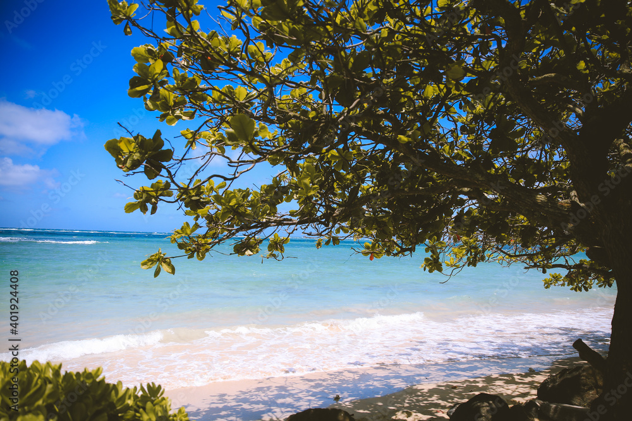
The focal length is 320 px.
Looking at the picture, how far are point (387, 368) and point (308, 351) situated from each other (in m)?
1.87

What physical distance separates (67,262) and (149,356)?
18718 millimetres

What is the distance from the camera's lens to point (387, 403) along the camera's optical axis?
4.82 metres

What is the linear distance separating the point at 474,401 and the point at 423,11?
4.17 meters

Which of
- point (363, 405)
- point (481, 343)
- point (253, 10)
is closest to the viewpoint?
point (253, 10)

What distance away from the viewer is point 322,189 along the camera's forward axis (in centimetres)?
290

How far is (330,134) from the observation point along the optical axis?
229 cm

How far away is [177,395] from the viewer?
17.6ft

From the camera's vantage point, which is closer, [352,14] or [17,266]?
[352,14]

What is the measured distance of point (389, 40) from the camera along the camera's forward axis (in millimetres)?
2133

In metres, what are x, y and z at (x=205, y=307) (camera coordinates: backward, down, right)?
(-11.70, 3.53, -4.04)

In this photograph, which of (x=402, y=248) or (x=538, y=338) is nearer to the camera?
(x=402, y=248)

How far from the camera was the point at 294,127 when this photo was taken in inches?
91.4

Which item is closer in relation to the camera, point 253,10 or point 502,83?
point 253,10

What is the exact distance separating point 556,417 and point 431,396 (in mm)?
1881

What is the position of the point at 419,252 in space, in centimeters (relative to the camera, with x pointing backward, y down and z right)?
(-4725, 614, 1521)

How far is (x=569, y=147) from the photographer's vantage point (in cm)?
263

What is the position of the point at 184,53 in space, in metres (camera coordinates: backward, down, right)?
(-2.45, -1.20, -1.00)

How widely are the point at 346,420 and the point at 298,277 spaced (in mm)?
16039

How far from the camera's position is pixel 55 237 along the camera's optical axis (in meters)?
47.8

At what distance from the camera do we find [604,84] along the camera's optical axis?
401 cm

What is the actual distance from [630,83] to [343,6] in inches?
112

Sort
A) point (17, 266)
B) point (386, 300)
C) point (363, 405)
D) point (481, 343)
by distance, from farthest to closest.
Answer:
point (17, 266) > point (386, 300) > point (481, 343) > point (363, 405)
